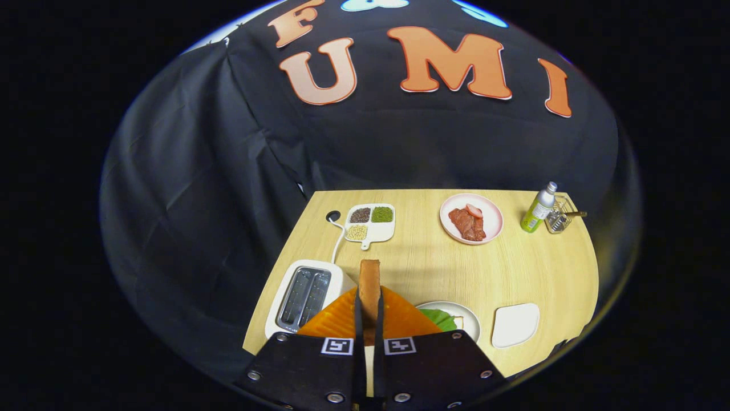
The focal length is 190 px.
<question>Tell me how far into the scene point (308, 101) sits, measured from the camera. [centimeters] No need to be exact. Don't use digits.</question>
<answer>Sixty-three centimetres.</answer>
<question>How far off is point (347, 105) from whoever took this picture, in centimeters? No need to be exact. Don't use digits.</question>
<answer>Sixty-one centimetres.</answer>
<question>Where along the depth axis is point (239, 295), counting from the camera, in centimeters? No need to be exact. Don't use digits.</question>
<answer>Sixty-six centimetres.</answer>
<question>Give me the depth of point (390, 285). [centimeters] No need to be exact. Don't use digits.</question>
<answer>Forty-five centimetres.</answer>
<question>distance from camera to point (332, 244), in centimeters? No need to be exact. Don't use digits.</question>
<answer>Fifty-nine centimetres.</answer>
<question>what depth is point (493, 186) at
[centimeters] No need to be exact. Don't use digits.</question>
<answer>Sixty-nine centimetres.</answer>
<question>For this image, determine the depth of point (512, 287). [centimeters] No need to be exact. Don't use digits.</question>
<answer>Thirty-five centimetres.</answer>
